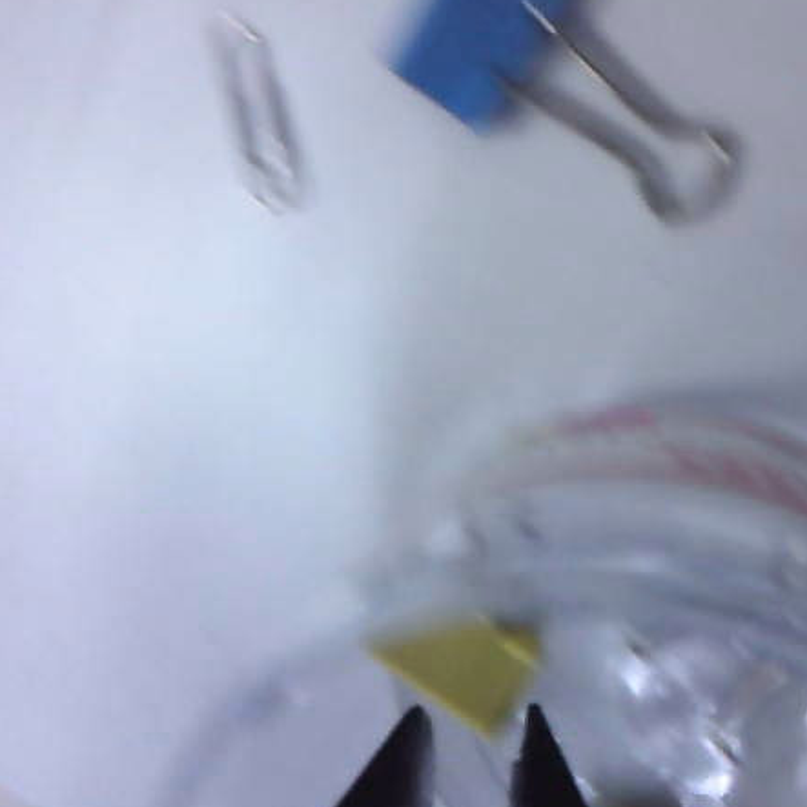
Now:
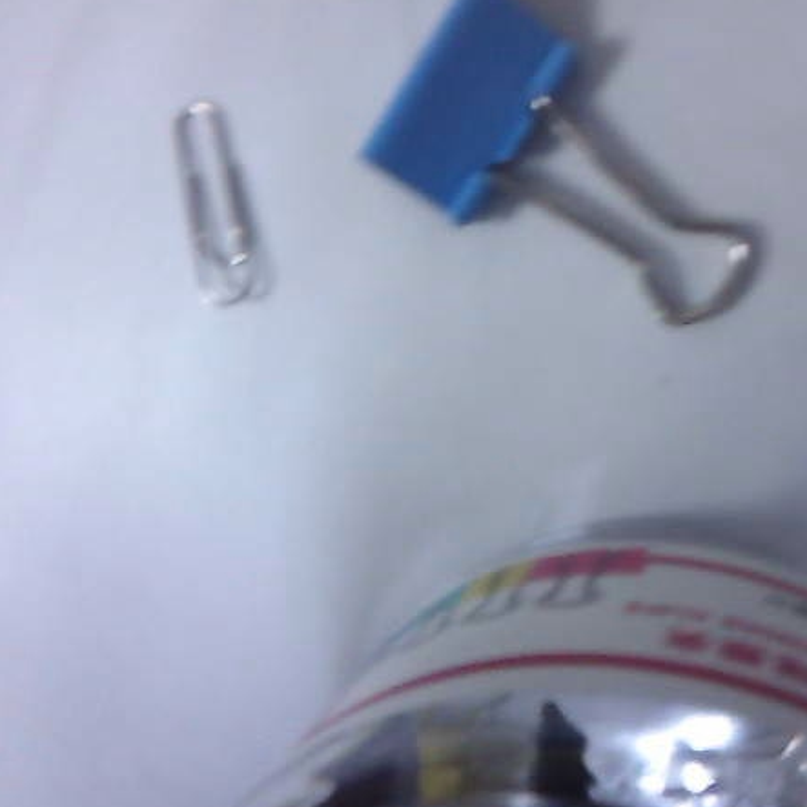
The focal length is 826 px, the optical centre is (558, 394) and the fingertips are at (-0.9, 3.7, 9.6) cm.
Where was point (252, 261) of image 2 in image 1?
[295, 169]
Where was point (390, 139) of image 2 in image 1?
[416, 54]
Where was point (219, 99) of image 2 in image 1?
[259, 25]
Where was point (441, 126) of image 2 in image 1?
[460, 44]
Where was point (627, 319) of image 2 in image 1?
[625, 217]
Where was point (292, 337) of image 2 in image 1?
[332, 236]
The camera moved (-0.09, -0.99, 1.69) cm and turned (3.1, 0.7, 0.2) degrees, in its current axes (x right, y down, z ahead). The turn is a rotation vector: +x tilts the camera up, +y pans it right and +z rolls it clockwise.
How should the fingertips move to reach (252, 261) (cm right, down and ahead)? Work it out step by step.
Match in image 1: (295, 169)
Lens distortion: small
Corrected for the turn = (295, 169) rotated by (-3.1, -0.7, -0.2) degrees = (287, 216)
Shift in y = 216 − 261 = -45 px
Pixels from centre = 216 − 394 = -178 px
Depth = (focal length × move down − pixels from centre × move ahead) / shift = (826 × (-0.99) − (-178) × 1.69) / (-45) = (-817.74 − (-300.82)) / (-45) = -516.92 / (-45) = 11.5 cm
Right of the camera = (x − centre x) × depth / focal length = (252 − 558) × 11.5 / 826 = -4.3 cm
Down from the camera = (y − centre y) × depth / focal length = (261 − 394) × 11.5 / 826 = -1.9 cm
From the fingertips = (right, down, depth) − fingertips = (-4.3, -1.9, 11.5) − (-0.9, 3.7, 9.6) = (-3.4, -5.6, 1.9) cm
If I closed now, would that point be between the fingertips? no
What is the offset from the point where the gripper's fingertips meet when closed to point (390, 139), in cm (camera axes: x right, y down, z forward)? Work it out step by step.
Match in image 1: (416, 54)
Lens distortion: small
Corrected for the turn = (416, 54) rotated by (-3.1, -0.7, -0.2) degrees = (408, 105)
Shift in y = 105 − 139 = -34 px
Pixels from centre = 105 − 394 = -289 px
Depth = (focal length × move down − pixels from centre × move ahead) / shift = (826 × (-0.99) − (-289) × 1.69) / (-34) = (-817.74 − (-488.41)) / (-34) = -329.33 / (-34) = 9.7 cm
Right of the camera = (x − centre x) × depth / focal length = (390 − 558) × 9.7 / 826 = -2.0 cm
Down from the camera = (y − centre y) × depth / focal length = (139 − 394) × 9.7 / 826 = -3.0 cm
From the fingertips = (right, down, depth) − fingertips = (-2.0, -3.0, 9.7) − (-0.9, 3.7, 9.6) = (-1.1, -6.7, 0.1) cm
If I closed now, would that point be between the fingertips? no
